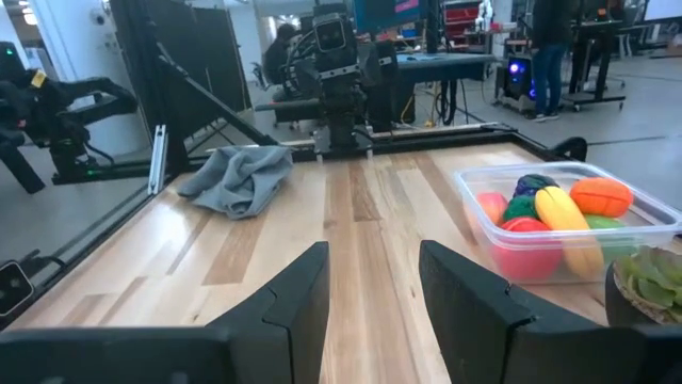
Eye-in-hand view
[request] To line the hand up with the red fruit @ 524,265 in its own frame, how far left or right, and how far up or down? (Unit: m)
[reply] Move the gripper 0.157m to the right and 0.116m down.
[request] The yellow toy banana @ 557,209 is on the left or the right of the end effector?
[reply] Going by the photo, right.
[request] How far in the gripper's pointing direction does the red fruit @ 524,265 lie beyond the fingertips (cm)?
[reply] Estimated 17.7cm.
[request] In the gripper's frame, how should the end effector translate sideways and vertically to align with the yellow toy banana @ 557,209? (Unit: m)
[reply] Go 0.195m to the right and 0.073m down.
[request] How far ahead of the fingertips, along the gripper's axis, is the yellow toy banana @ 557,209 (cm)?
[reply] The yellow toy banana @ 557,209: 20.6cm.
